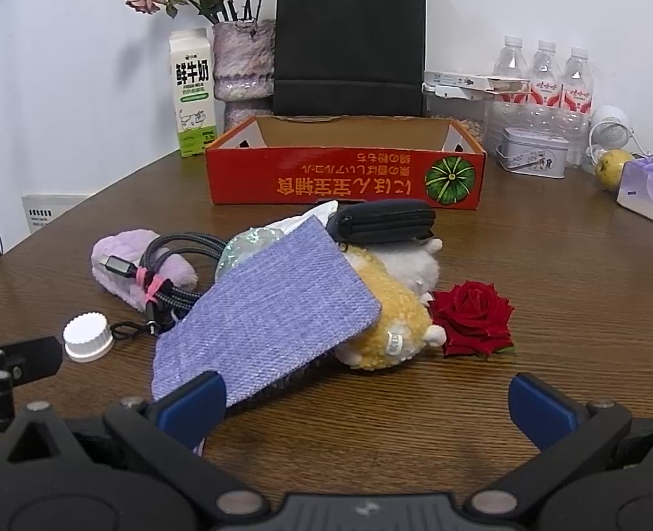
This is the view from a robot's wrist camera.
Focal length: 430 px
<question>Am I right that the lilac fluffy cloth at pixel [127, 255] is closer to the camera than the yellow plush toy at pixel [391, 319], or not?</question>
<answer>no</answer>
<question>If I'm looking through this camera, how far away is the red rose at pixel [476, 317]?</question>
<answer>0.258 m</answer>
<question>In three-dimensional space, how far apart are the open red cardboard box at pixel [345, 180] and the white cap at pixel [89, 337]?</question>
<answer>0.322 m</answer>
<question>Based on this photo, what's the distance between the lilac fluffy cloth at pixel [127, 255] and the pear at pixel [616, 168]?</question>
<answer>0.649 m</answer>
